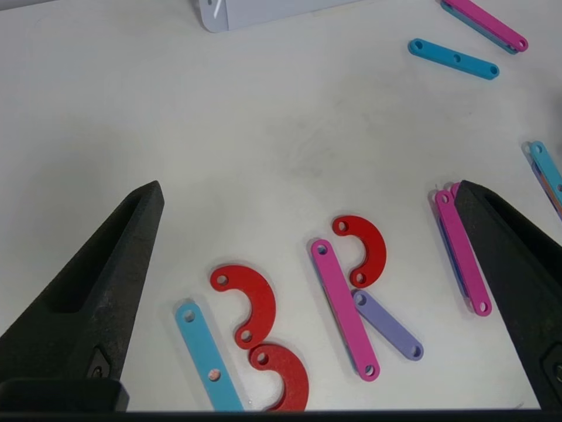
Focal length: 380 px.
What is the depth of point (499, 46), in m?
0.463
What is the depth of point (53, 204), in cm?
30.4
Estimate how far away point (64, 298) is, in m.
0.080
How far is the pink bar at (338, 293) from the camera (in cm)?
33.2
